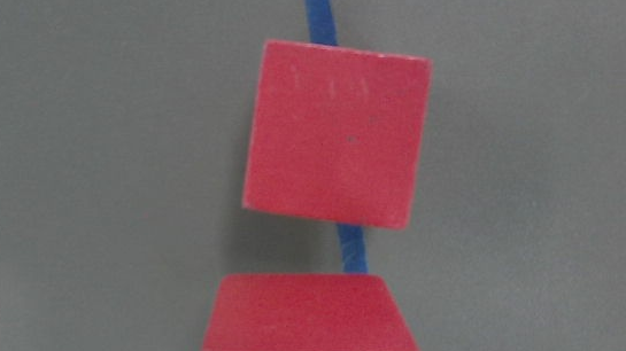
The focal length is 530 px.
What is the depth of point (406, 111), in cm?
15.4
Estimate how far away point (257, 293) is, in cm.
15.3
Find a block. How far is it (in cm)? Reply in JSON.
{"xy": [339, 115], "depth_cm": 15.5}
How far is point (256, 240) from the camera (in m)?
0.212
